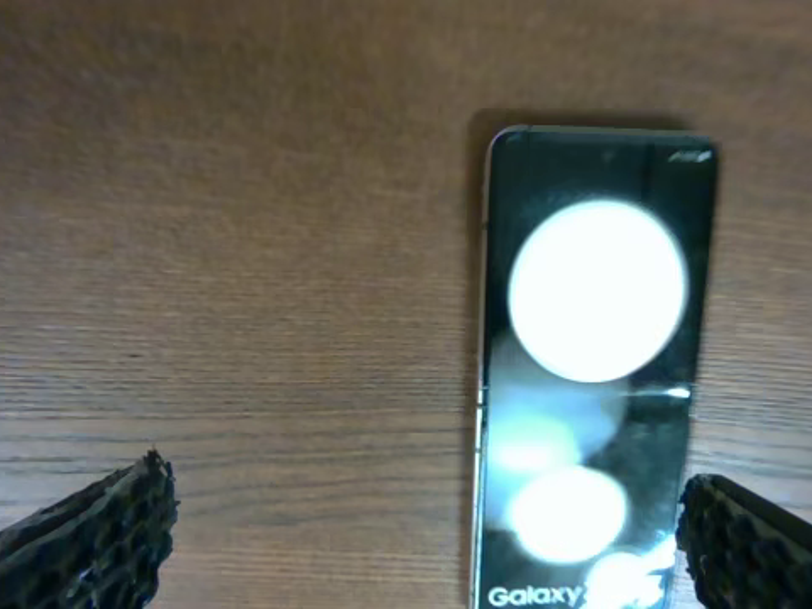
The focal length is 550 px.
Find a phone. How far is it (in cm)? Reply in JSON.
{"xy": [598, 193], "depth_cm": 16.3}
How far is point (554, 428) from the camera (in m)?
0.175
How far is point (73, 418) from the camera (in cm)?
16.5
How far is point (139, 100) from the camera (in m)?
0.152
